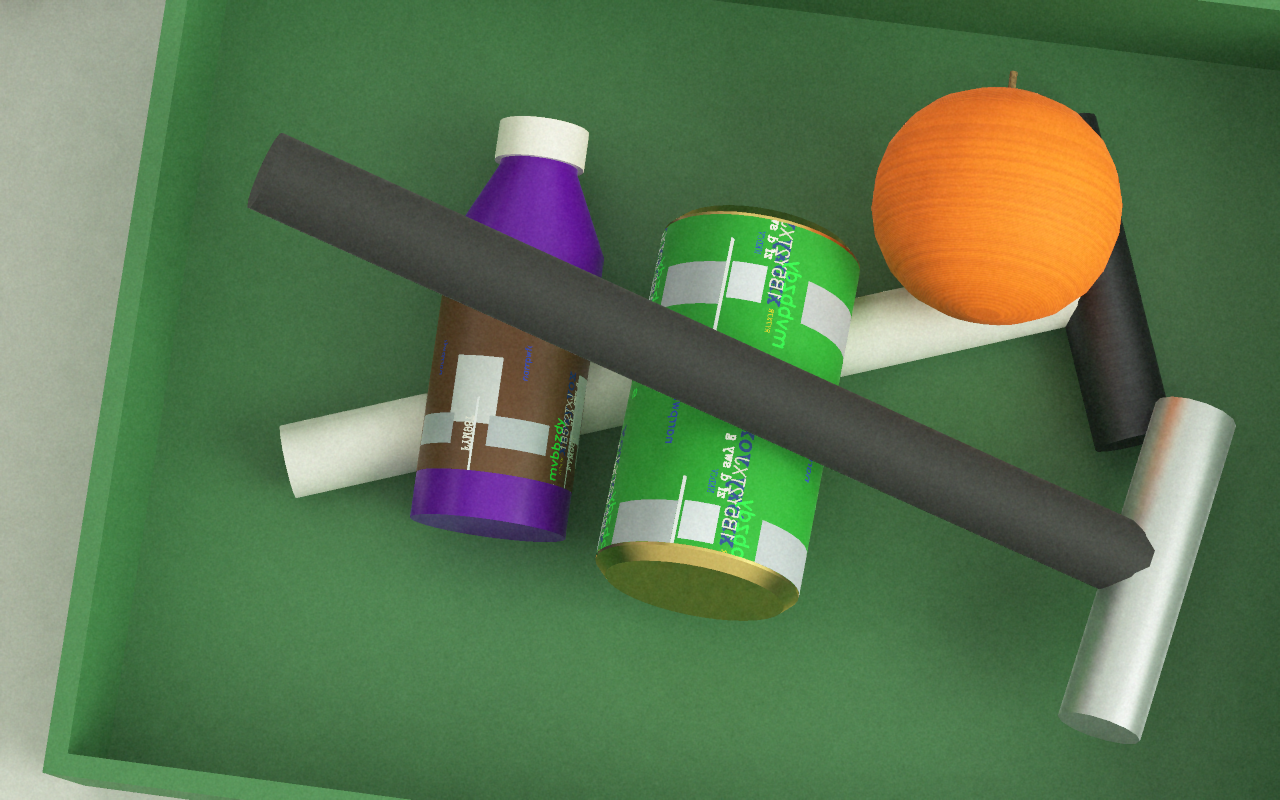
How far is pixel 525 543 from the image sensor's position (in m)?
1.202

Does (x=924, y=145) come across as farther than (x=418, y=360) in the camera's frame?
No

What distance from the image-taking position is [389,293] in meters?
1.216

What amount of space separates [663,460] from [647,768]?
11.9 centimetres

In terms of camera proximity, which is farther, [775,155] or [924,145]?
[775,155]

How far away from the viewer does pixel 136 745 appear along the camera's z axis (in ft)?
3.917

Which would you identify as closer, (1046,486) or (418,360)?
(1046,486)

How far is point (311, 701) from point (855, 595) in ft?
0.605

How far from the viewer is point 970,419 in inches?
47.45

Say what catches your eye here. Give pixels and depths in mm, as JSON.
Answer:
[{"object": "hammer", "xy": [812, 418], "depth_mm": 1110}, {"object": "bottle", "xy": [505, 373], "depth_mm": 1159}]

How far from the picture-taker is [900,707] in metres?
1.190

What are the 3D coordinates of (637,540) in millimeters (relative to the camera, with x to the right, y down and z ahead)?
(-1, 44, 1123)

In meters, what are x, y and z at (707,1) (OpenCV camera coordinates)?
(0.023, -0.137, 1.230)

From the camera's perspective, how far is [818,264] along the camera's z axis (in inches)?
45.40

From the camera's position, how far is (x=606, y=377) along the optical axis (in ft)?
3.886

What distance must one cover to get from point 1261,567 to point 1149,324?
0.090m

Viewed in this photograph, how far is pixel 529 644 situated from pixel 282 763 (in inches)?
3.58

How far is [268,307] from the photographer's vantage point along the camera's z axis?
1.217 meters
